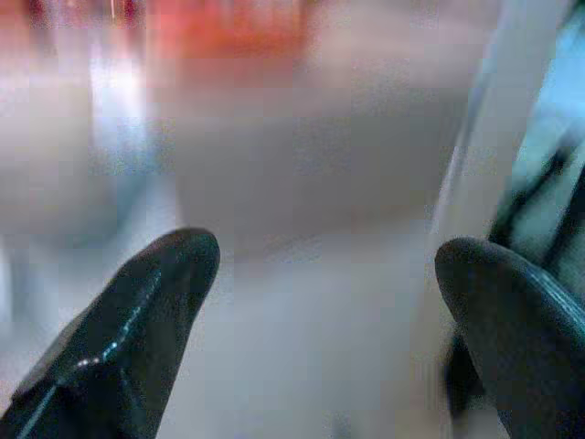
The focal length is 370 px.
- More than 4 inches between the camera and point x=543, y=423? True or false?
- false
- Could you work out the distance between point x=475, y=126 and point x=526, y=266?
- 15.9 inches
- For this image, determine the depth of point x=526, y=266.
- 3.0 inches
